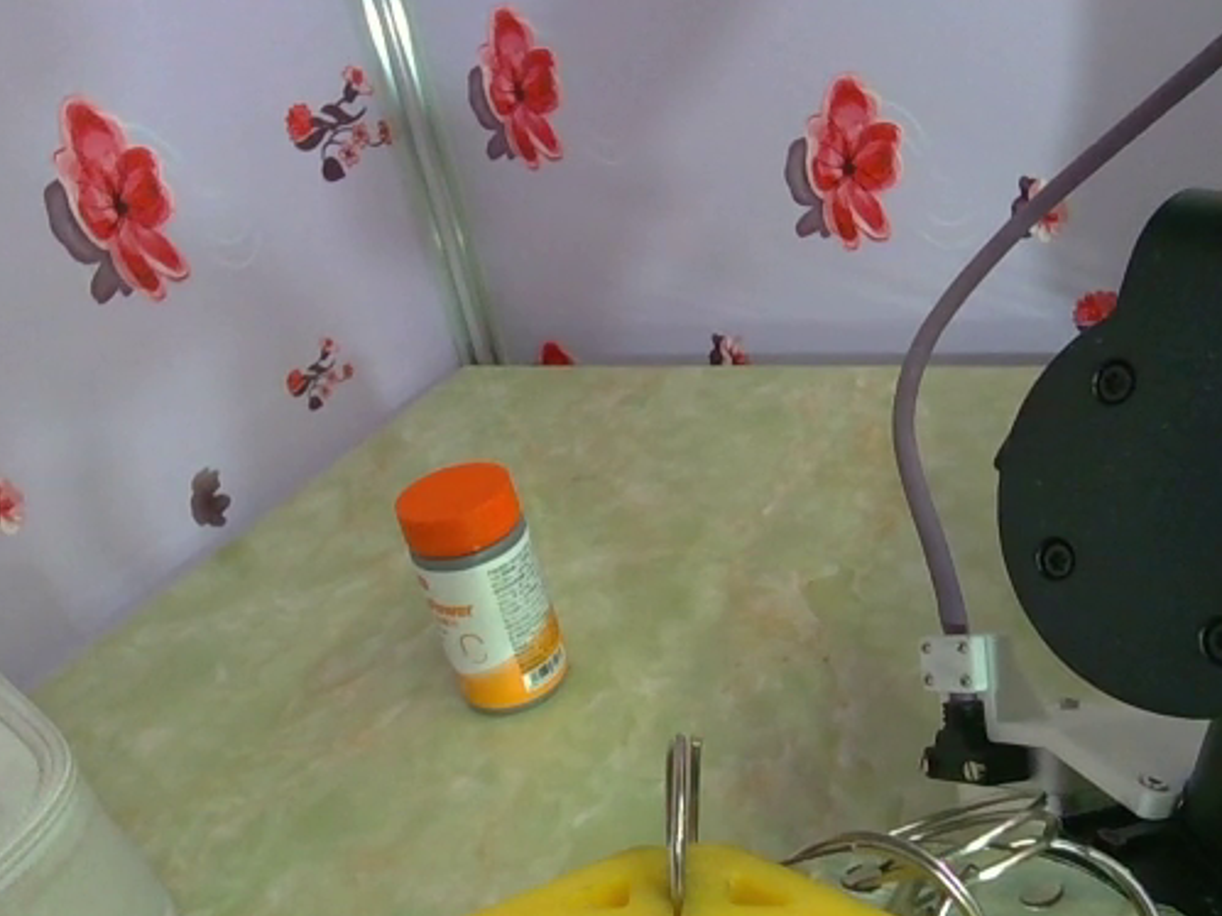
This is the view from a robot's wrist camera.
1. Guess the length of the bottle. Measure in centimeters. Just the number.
11.6
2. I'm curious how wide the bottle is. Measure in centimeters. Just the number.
5.1
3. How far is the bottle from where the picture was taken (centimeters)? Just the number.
40.0
